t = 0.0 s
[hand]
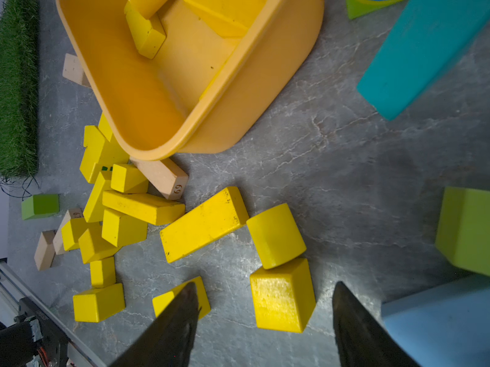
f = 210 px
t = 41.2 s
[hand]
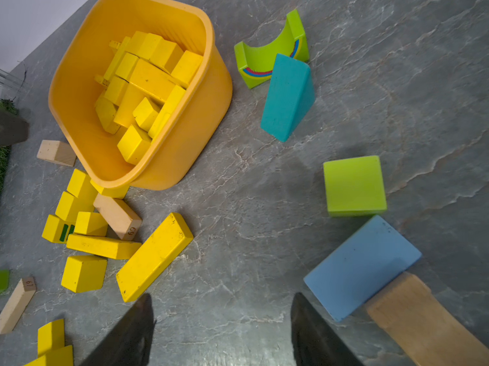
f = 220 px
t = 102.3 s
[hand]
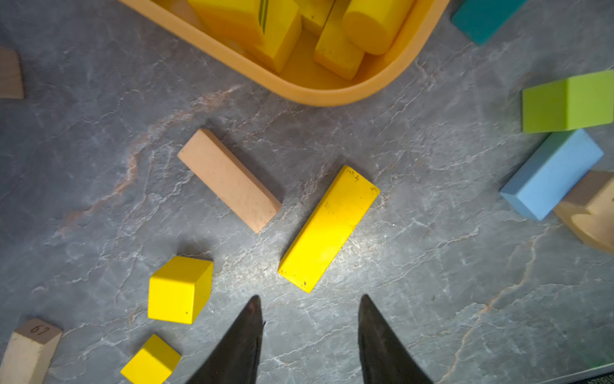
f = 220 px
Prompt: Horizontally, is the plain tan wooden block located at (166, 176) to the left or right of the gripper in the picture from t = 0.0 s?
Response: left

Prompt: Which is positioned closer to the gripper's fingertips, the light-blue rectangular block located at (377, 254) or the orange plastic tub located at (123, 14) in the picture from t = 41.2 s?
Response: light-blue rectangular block

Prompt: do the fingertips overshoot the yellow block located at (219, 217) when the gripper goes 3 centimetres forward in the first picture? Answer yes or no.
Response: no

